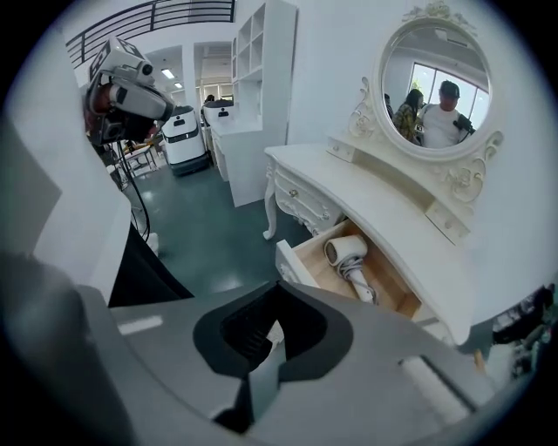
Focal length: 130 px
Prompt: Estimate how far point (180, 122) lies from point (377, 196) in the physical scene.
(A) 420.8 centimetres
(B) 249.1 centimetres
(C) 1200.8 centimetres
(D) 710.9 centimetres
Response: B

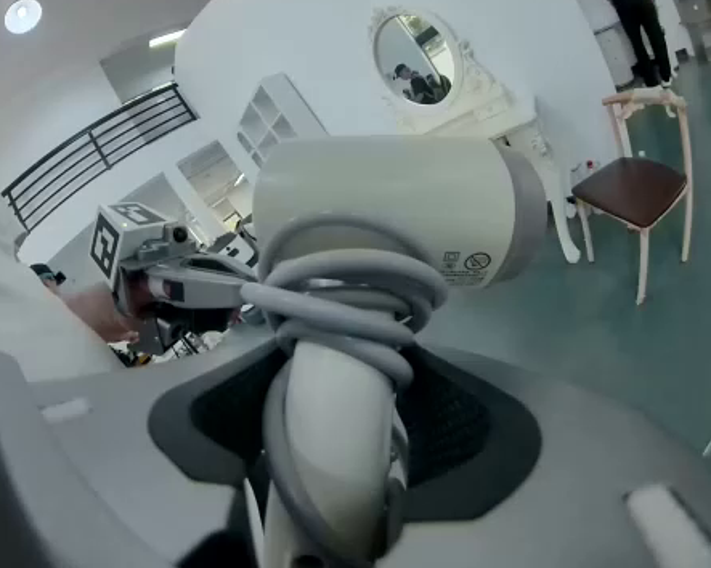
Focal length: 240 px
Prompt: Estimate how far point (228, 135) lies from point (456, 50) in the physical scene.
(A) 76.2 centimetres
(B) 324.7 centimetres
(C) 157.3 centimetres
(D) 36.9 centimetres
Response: B

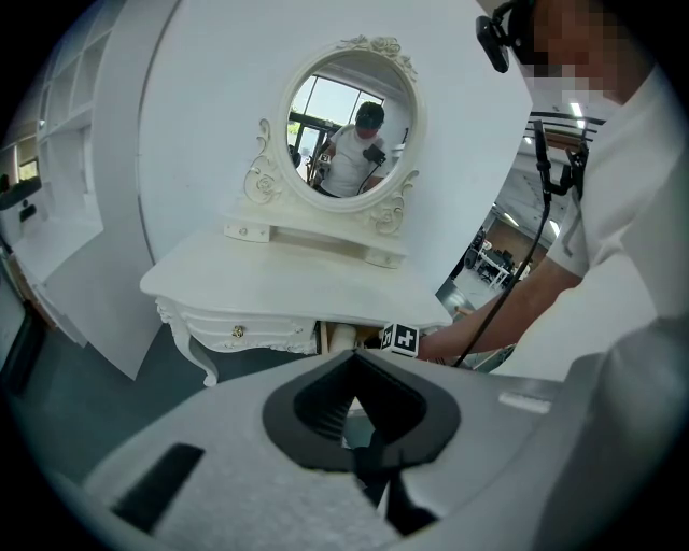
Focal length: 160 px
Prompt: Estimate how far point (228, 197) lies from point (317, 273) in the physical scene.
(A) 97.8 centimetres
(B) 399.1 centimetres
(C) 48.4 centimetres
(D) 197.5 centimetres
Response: C

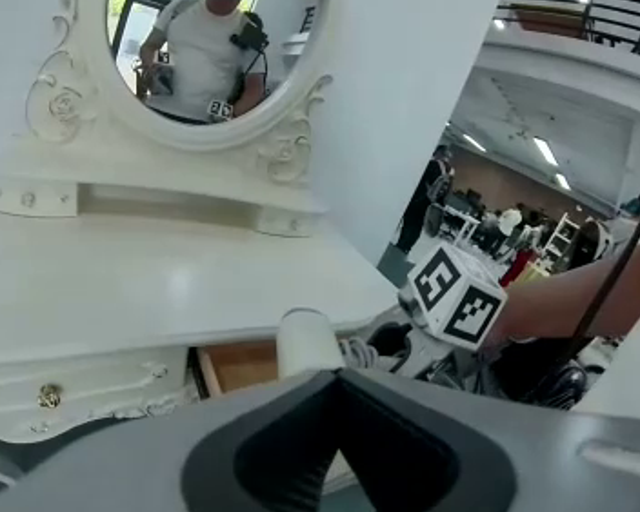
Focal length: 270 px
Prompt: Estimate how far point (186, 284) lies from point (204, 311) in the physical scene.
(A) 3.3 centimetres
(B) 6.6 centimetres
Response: B

